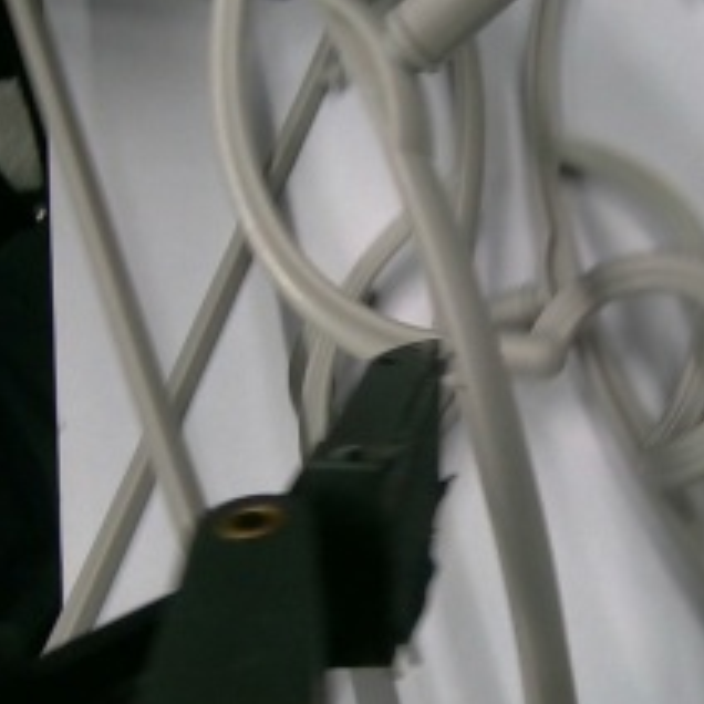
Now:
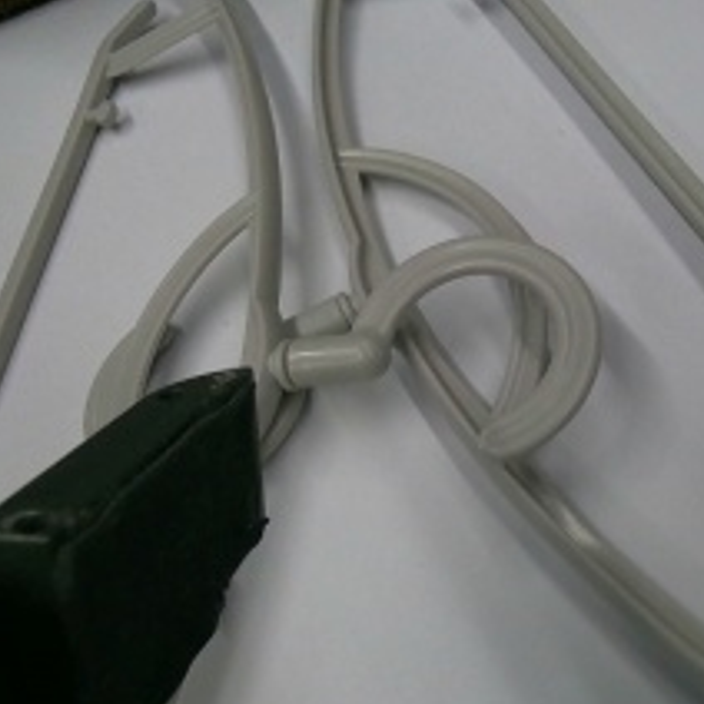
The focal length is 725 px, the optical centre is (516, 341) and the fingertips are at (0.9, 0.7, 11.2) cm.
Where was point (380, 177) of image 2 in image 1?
[578, 170]
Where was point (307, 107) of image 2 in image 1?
[516, 84]
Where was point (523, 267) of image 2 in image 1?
out of view
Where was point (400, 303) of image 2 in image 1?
[583, 310]
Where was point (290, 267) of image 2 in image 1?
[483, 247]
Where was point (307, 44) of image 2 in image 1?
[525, 18]
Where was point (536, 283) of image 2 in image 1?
out of view
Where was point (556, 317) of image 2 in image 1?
out of view
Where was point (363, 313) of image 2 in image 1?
[546, 313]
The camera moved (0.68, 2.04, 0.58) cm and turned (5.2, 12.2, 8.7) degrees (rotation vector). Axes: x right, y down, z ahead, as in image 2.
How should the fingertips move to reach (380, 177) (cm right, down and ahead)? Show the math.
Same point in image 1: (578, 170)
Lens distortion: small
With the camera's turn undone = (578, 170) rotated by (-5.2, -12.2, -8.7) degrees = (402, 241)
Parallax in y = 241 - 177 = 64 px
Pixels from centre = 241 - 341 = -100 px
Depth = (focal length * move down - pixels from centre * move ahead) / parallax = (725 * 2.04 - (-100) * 0.58) / 64 = (1479 - (-58)) / 64 = 1537 / 64 = 24.0 cm
Right of the camera = (x - centre x) * depth / focal length = (380 - 516) * 24.0 / 725 = -4.5 cm
Down from the camera = (y - centre y) * depth / focal length = (177 - 341) * 24.0 / 725 = -5.4 cm
From the fingertips = (right, down, depth) - fingertips = (-4.5, -5.4, 24.0) - (0.9, 0.7, 11.2) = (-5.4, -6.1, 12.8) cm
Between the fingers? no
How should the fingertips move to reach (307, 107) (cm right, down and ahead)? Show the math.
Same point in image 1: (516, 84)
Lens distortion: small
With the camera's turn undone = (516, 84) rotated by (-5.2, -12.2, -8.7) degrees = (327, 165)
Parallax in y = 165 - 107 = 58 px
Pixels from centre = 165 - 341 = -176 px
Depth = (focal length * move down - pixels from centre * move ahead) / parallax = (725 * 2.04 - (-176) * 0.58) / 58 = (1479 - (-102.08)) / 58 = 1581.08 / 58 = 27.3 cm
Right of the camera = (x - centre x) * depth / focal length = (307 - 516) * 27.3 / 725 = -7.9 cm
Down from the camera = (y - centre y) * depth / focal length = (107 - 341) * 27.3 / 725 = -8.8 cm
From the fingertips = (right, down, depth) - fingertips = (-7.9, -8.8, 27.3) - (0.9, 0.7, 11.2) = (-8.8, -9.5, 16.1) cm
Between the fingers? no
